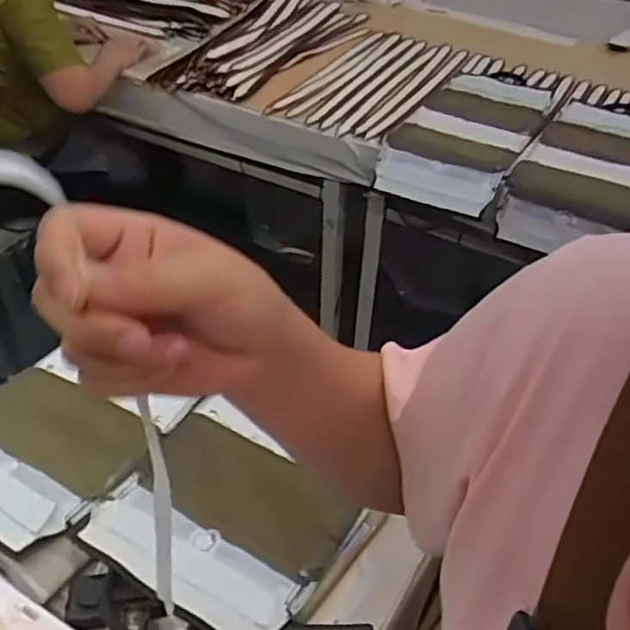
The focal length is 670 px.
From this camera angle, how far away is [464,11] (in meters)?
1.876

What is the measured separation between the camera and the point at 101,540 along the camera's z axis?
27.45 inches

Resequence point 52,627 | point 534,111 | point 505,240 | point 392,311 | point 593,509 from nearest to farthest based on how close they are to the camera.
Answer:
point 593,509 → point 52,627 → point 505,240 → point 534,111 → point 392,311

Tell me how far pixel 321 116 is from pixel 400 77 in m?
0.282

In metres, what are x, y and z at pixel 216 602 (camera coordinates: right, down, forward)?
(-0.096, 0.278, 0.651)

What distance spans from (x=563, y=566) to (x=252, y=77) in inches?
57.29

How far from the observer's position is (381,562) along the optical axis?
727 millimetres

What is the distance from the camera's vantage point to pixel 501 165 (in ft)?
4.379

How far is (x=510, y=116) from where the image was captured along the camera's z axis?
4.875 ft

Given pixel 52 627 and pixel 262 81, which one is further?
pixel 262 81

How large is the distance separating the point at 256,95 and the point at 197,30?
1.373ft

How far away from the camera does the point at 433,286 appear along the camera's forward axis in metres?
1.644

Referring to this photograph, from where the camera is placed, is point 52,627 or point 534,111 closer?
point 52,627

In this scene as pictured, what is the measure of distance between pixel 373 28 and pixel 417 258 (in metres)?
0.660

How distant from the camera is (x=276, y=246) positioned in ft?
5.584

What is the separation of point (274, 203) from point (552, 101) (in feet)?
2.252

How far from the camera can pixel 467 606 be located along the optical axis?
309 mm

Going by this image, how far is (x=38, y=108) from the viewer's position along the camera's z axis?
147.6cm

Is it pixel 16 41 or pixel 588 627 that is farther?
pixel 16 41

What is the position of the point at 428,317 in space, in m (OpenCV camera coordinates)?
(0.280, 0.005, 1.663)

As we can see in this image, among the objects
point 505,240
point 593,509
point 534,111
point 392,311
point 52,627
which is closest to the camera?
point 593,509

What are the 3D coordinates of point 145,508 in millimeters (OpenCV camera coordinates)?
(-185, 210, 730)

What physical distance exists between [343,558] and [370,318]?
101.7cm
